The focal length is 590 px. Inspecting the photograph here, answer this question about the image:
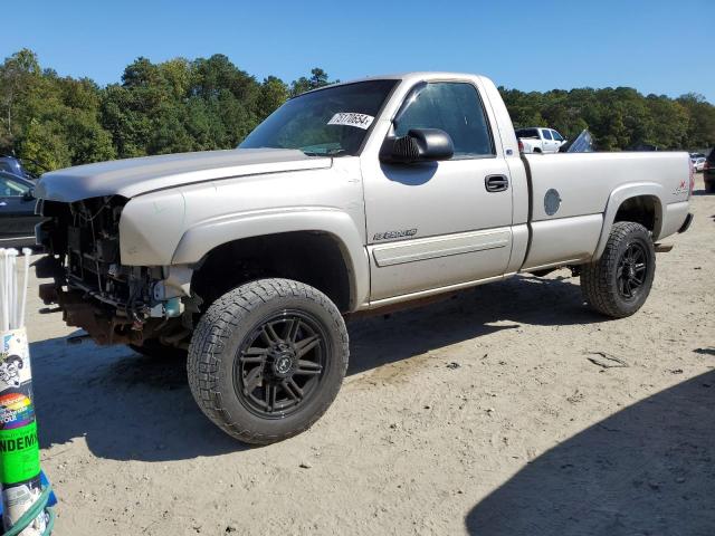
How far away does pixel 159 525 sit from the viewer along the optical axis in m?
2.50

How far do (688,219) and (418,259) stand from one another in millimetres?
3381

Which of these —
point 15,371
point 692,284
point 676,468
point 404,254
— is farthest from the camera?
point 692,284

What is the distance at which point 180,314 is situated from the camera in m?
3.05

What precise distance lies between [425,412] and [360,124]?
1763 millimetres

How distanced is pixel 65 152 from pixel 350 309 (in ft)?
179

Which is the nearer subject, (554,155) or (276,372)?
(276,372)

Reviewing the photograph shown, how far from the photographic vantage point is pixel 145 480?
2.84 m

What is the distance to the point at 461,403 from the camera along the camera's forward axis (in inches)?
139

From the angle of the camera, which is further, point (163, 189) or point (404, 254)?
point (404, 254)

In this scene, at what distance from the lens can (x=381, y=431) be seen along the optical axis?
10.6ft

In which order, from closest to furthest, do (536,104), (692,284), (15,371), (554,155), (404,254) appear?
1. (15,371)
2. (404,254)
3. (554,155)
4. (692,284)
5. (536,104)

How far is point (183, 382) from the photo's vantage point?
13.3 feet

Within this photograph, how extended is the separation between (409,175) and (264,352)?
4.40ft

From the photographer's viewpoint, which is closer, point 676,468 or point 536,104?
point 676,468

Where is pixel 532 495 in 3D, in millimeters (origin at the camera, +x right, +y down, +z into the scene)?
(763, 992, 2576)

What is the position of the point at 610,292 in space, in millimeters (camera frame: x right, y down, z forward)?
(2097, 199, 4895)

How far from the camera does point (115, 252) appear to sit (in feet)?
9.68

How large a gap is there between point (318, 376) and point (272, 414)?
33 cm

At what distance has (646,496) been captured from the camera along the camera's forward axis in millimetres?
2518

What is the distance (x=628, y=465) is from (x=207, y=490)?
6.46 feet

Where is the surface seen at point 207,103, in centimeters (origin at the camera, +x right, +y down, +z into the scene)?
(-1857, -2036, 7300)

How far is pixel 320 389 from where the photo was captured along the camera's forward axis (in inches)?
127
